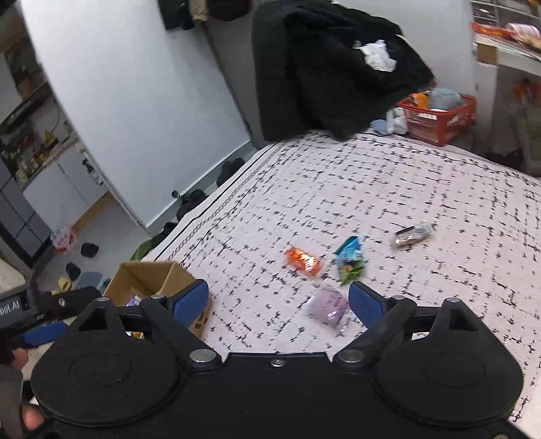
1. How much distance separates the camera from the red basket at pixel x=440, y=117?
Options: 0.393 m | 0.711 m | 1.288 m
0.393 m
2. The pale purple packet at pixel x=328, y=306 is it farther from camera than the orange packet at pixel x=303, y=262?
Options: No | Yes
No
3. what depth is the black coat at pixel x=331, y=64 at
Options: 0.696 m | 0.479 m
0.479 m
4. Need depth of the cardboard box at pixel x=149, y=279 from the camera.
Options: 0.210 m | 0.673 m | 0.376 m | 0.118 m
0.376 m
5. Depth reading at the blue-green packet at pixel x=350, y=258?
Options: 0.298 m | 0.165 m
0.298 m
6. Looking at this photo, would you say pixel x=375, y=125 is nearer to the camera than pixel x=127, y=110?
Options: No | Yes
Yes
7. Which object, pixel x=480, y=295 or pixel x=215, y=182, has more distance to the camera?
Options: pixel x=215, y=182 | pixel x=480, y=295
pixel x=215, y=182
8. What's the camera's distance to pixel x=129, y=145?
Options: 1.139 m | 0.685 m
1.139 m
